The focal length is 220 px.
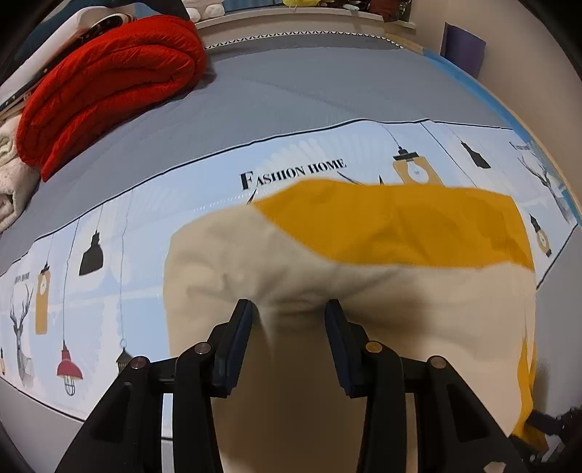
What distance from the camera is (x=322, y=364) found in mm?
114

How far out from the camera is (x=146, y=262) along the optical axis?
8.28 inches

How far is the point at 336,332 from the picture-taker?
0.09 meters

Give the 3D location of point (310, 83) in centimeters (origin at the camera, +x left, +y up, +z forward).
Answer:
(-4.0, 32.2, 35.5)

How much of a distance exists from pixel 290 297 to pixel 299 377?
0.05 meters

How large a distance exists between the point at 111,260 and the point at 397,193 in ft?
0.99

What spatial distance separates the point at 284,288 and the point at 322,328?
31mm

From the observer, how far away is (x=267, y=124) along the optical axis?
0.29m

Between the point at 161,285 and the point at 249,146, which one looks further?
the point at 249,146

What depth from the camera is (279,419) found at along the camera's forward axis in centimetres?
10.5

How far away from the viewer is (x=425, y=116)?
303 millimetres

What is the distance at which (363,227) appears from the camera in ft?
0.34

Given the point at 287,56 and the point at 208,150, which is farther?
the point at 287,56

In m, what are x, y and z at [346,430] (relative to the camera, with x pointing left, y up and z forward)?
(-0.035, -0.113, 0.101)

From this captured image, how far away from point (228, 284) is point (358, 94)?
407 millimetres

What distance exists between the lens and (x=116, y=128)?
14.29 inches

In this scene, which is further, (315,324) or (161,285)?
(161,285)
